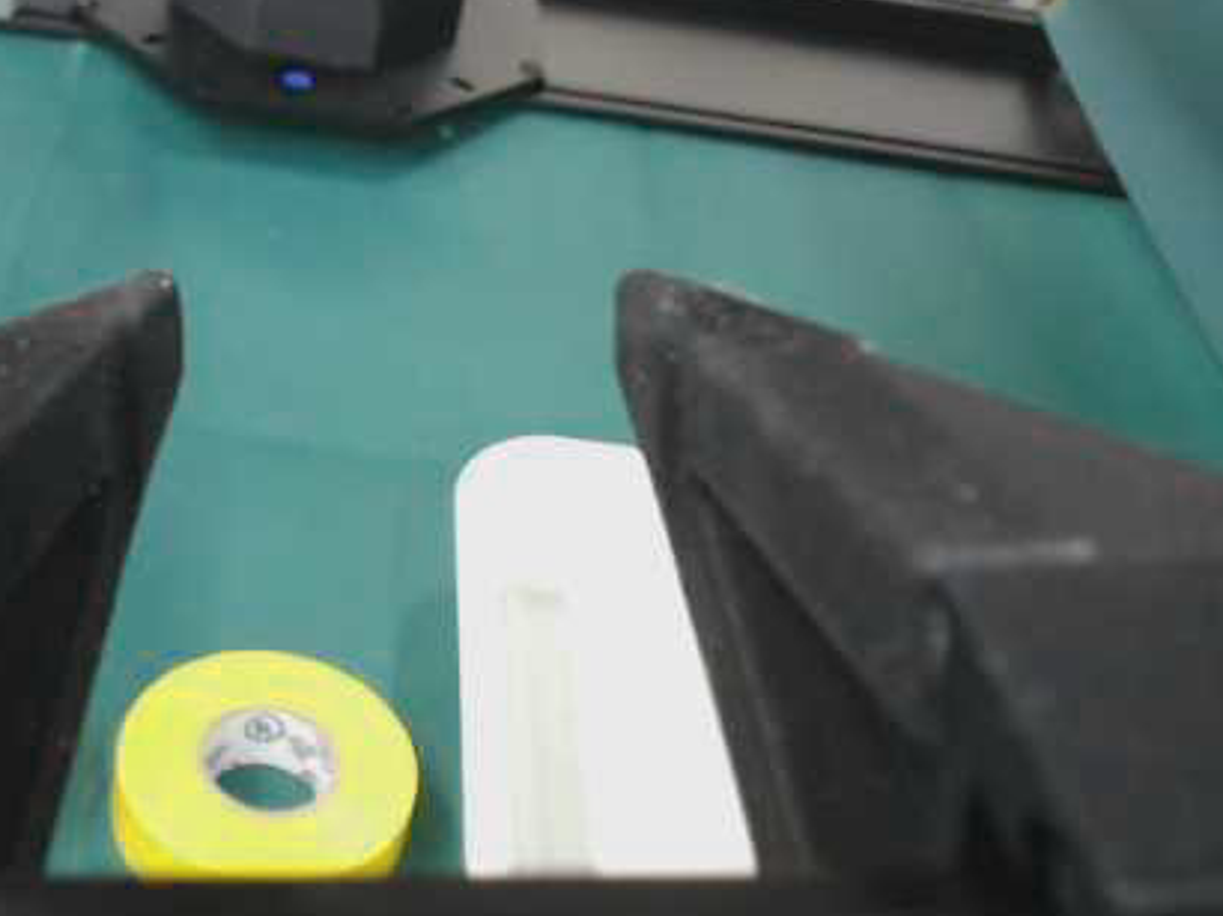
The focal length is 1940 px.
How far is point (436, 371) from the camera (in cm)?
65.6
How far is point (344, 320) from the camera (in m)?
0.67
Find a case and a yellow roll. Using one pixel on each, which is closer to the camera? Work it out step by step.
Case: at (574, 699), depth ≈ 53.2 cm
Yellow roll: at (174, 774), depth ≈ 46.4 cm
Compare the depths: 46.4 < 53.2
Closer: yellow roll
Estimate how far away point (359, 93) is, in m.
0.79
